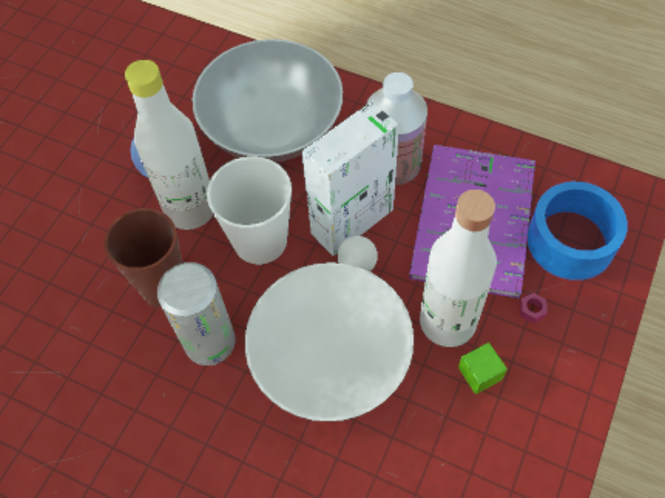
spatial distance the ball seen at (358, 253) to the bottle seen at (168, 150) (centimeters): 22
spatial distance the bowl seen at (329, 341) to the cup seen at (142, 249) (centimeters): 22
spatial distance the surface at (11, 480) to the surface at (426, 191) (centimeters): 52
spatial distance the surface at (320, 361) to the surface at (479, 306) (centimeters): 18
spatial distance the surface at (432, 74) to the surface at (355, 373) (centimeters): 118
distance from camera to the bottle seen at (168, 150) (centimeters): 76
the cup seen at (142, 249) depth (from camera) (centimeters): 83
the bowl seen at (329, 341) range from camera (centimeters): 82
